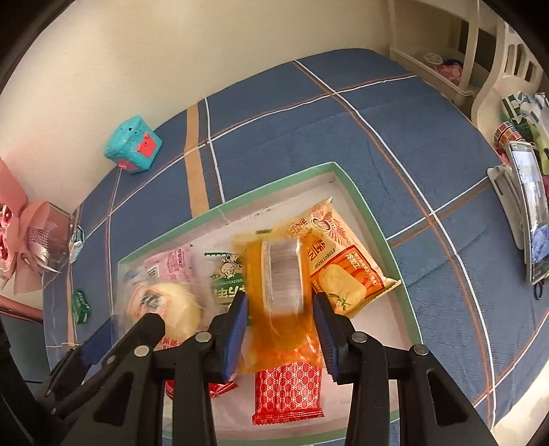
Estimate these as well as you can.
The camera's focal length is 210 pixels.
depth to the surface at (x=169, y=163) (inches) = 12
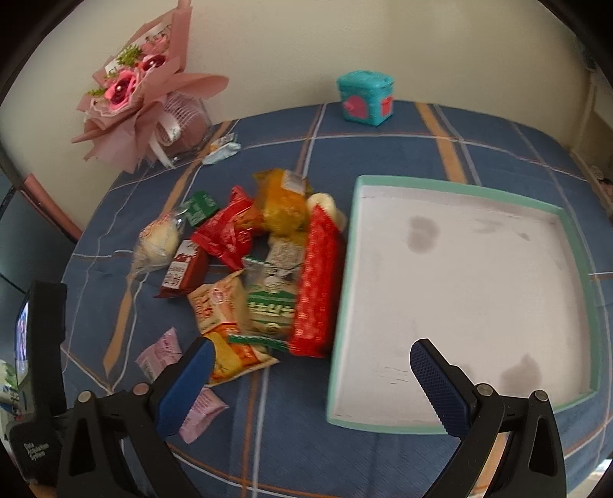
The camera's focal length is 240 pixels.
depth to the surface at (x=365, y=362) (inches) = 7
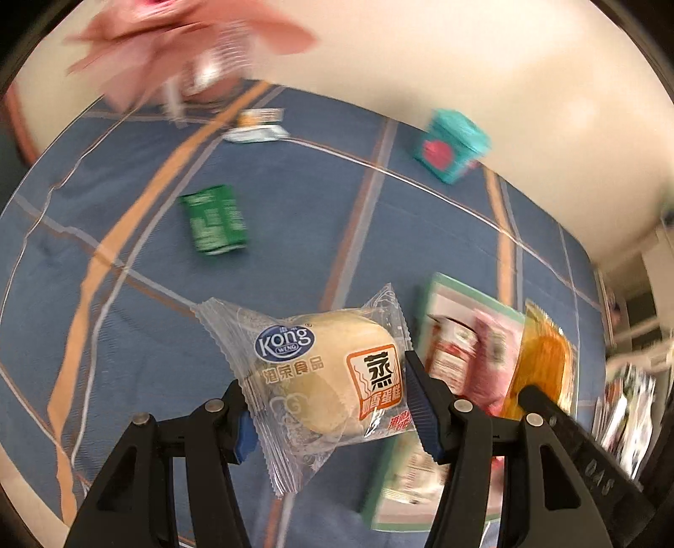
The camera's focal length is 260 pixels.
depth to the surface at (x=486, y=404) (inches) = 7
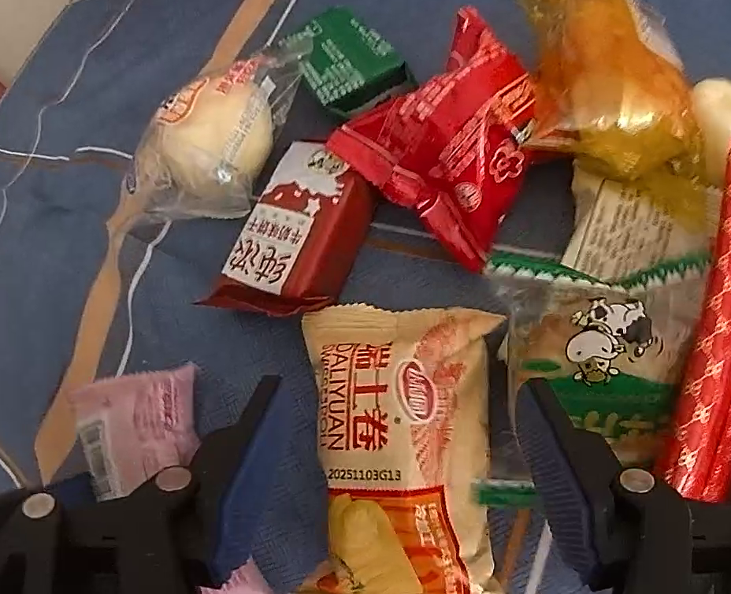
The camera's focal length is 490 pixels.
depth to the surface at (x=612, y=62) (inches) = 5
